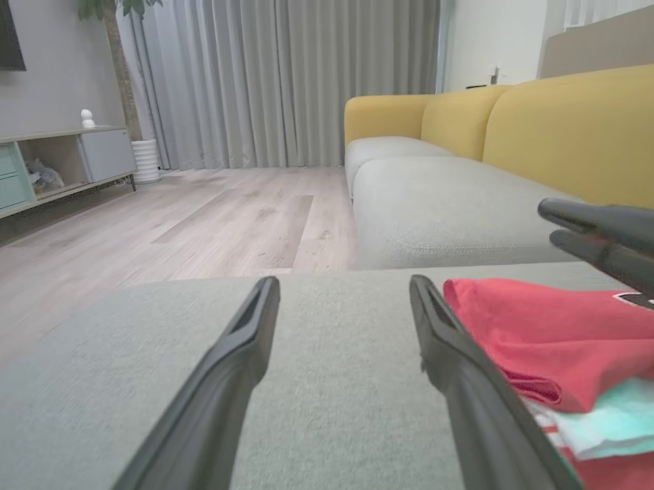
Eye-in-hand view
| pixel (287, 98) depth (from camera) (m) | 3.406 |
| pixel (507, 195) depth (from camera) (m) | 0.767 |
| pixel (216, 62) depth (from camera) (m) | 3.298 |
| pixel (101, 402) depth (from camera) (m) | 0.242 |
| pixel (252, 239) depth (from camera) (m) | 1.603 |
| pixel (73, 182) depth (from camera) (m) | 2.212 |
